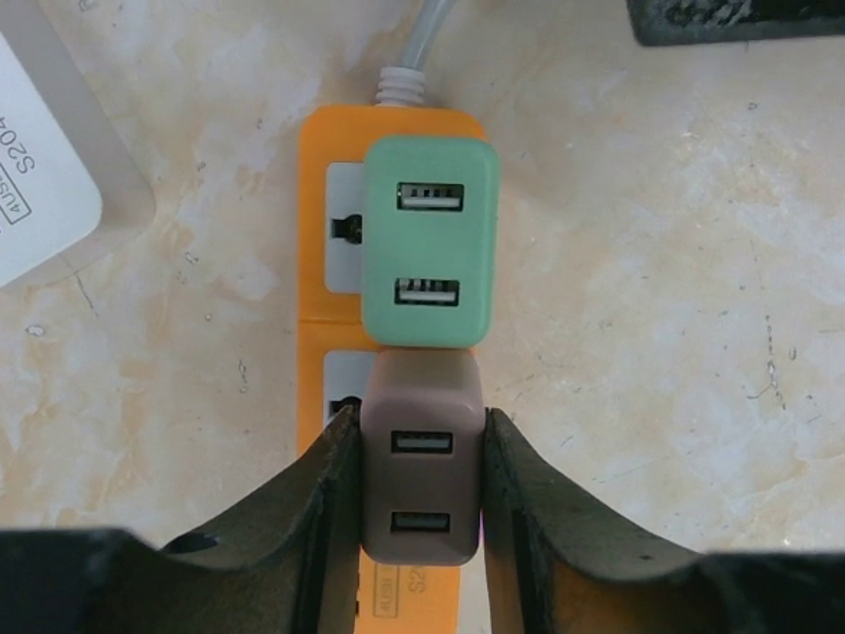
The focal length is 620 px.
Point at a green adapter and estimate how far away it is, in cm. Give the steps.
Position in the image: (428, 173)
Endpoints: (427, 345), (432, 137)
Apparent span = sqrt((432 - 427)^2 + (345 - 137)^2) = 208 px
Physical span: about 3.9 cm
Depth = focal length * physical span / apparent span = 620 * 3.9 / 208 = 11.6 cm
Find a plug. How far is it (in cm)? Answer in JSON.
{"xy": [424, 410], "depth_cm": 12.6}
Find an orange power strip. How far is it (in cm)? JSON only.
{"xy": [407, 595], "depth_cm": 18.5}
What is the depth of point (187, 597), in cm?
4.4
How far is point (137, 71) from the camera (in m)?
0.183
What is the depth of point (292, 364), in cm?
20.2
